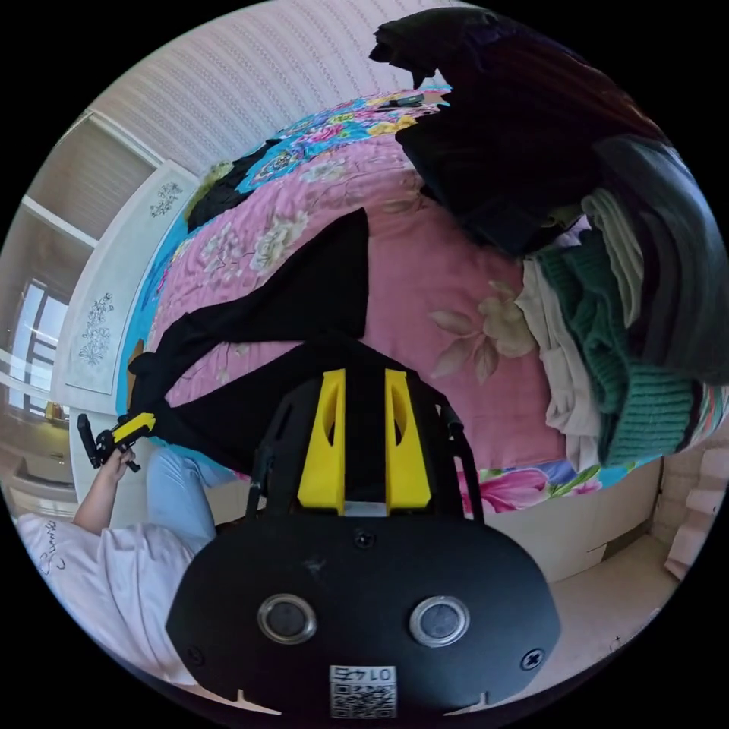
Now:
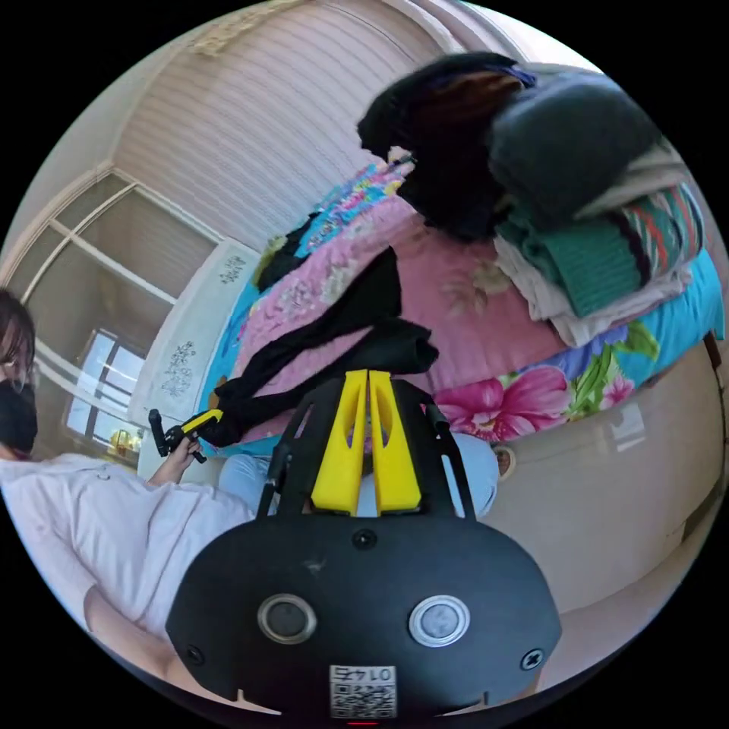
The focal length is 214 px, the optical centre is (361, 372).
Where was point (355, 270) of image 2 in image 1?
[305, 232]
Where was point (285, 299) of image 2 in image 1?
[211, 250]
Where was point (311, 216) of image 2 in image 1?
[269, 142]
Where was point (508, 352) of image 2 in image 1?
[500, 447]
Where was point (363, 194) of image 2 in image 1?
[340, 127]
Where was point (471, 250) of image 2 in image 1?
[488, 264]
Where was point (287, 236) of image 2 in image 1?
[234, 163]
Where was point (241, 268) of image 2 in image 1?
[175, 197]
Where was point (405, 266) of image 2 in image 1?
[380, 252]
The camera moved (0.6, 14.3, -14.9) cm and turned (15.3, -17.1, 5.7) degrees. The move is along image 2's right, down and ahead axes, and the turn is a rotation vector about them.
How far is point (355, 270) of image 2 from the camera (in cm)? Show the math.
Same point in image 1: (305, 232)
Lens distortion: too large to triangulate
Depth ≈ 62.1 cm
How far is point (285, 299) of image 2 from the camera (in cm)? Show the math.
Same point in image 1: (211, 250)
Lens distortion: too large to triangulate
Depth ≈ 90.9 cm
